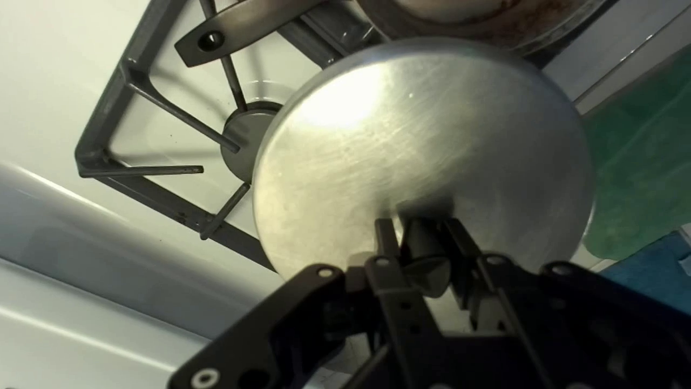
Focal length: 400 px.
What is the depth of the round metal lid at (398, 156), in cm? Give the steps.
Physical size: about 12.9 cm
Edges: (258, 160), (587, 151)
Size in the image = sqrt((587 - 258)^2 + (160 - 151)^2) = 329 px
Depth = focal length * physical size / size in the image = 400 * 12.9 / 329 = 15.7 cm
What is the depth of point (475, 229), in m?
0.173
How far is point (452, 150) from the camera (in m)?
0.154
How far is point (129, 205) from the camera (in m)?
0.388
